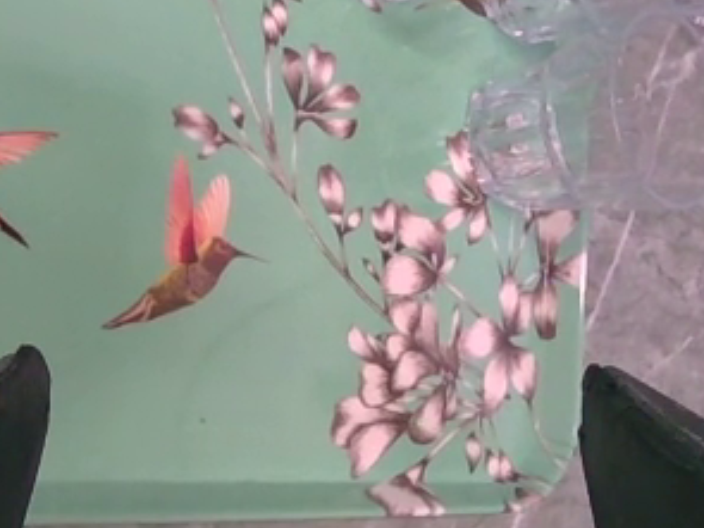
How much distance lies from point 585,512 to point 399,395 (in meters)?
0.15

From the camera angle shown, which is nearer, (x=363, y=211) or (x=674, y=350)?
(x=363, y=211)

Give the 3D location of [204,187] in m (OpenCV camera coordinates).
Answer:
(-0.055, -0.028, 0.349)

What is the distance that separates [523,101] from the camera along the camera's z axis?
0.45m

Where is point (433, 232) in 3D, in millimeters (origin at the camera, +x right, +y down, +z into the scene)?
(36, -14, 419)

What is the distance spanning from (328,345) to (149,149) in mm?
107

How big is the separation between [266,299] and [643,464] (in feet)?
0.84

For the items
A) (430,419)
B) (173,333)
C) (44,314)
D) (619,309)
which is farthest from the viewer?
(619,309)

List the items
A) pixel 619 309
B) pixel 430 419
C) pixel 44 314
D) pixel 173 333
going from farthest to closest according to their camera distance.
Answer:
pixel 619 309
pixel 430 419
pixel 173 333
pixel 44 314

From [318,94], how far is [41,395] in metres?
0.25

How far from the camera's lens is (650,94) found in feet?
1.74

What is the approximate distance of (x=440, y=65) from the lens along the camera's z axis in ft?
1.41

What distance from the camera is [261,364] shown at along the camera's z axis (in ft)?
1.18

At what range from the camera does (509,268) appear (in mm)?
449

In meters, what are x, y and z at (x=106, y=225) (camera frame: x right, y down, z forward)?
(-0.085, -0.013, 0.324)

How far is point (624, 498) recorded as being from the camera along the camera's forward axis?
4.90 inches

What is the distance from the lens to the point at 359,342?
39.1 centimetres

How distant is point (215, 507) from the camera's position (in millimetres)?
339

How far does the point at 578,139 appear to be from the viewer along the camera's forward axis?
1.564 ft

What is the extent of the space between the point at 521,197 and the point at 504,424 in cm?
10.8

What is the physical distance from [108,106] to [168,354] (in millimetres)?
90

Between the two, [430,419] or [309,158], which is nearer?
[309,158]

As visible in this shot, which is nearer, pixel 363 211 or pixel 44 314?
pixel 44 314
